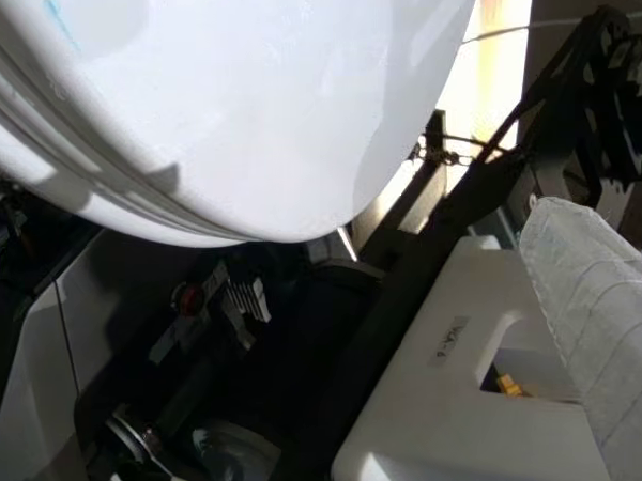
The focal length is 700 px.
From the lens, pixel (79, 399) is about 46.4 cm away.
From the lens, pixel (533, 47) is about 131.3 cm away.
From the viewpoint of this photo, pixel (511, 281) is 44.1 cm away.
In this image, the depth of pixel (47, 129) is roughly 16.3 cm.
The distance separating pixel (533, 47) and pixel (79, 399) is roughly 109.6 cm.
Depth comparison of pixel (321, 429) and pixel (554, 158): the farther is pixel (554, 158).
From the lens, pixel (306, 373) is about 48.4 cm away.
